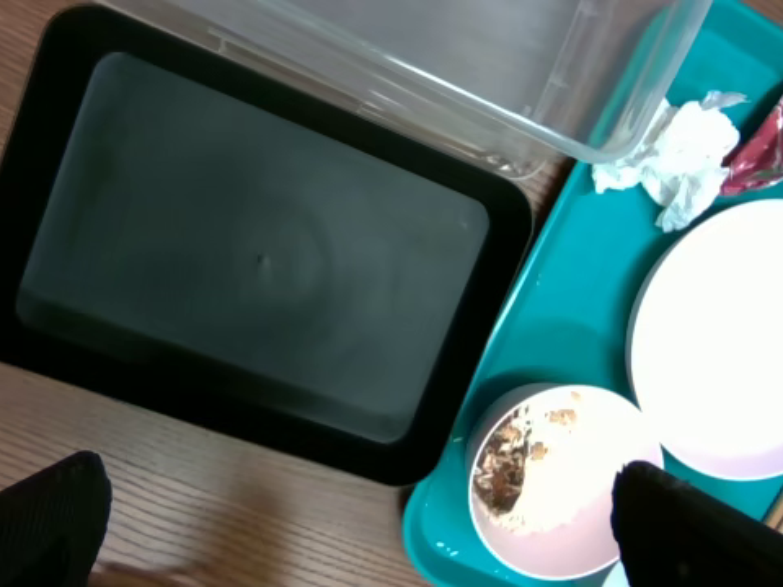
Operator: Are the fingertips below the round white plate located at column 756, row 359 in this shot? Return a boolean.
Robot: true
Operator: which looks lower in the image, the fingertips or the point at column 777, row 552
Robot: the point at column 777, row 552
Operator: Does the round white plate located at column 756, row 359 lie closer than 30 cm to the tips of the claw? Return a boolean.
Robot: false
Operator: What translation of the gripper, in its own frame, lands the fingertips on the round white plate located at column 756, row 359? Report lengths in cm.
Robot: 27.0 cm to the right, 12.6 cm down and 23.5 cm forward
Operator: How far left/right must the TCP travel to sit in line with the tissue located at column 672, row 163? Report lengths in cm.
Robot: 18.4 cm to the right
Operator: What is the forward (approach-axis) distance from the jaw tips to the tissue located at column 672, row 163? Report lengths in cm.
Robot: roughly 24.7 cm
